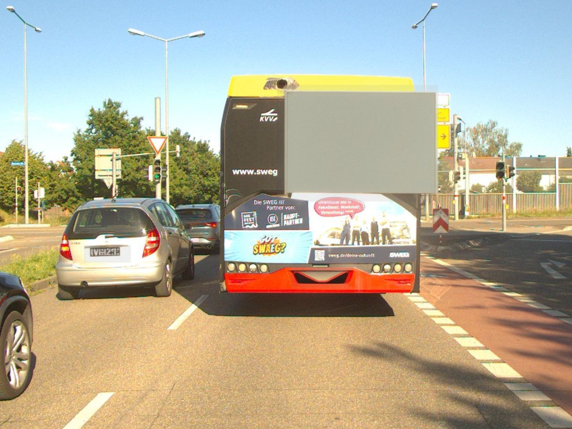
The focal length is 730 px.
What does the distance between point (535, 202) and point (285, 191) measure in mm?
59402

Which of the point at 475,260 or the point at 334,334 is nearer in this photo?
the point at 334,334

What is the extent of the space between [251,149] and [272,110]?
1.73 ft

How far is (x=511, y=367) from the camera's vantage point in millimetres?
6831

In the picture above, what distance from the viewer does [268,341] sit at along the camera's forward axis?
26.5 ft

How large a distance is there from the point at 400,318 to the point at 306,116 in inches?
114

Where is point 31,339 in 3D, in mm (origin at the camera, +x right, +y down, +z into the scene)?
(-2141, 1006, 6291)

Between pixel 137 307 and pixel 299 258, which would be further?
pixel 137 307

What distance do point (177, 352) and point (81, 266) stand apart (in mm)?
4593

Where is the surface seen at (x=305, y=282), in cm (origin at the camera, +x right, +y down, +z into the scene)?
(24, 81, 914)

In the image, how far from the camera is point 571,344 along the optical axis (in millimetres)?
7826

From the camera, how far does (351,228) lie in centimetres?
902

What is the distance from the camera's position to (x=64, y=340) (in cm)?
853

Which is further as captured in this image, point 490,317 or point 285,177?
point 490,317

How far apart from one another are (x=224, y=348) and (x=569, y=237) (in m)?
23.3

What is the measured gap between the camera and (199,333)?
855cm

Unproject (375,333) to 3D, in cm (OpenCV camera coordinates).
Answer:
(105, 133, 853)

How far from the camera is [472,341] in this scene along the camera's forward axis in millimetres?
7966

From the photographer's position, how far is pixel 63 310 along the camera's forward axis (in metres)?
10.9

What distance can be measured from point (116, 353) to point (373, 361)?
2626 millimetres

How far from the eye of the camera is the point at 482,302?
36.8 ft

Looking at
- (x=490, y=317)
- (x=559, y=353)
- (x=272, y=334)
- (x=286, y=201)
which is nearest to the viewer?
(x=559, y=353)

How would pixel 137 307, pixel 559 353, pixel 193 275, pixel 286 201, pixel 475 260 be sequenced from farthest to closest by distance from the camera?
pixel 475 260
pixel 193 275
pixel 137 307
pixel 286 201
pixel 559 353
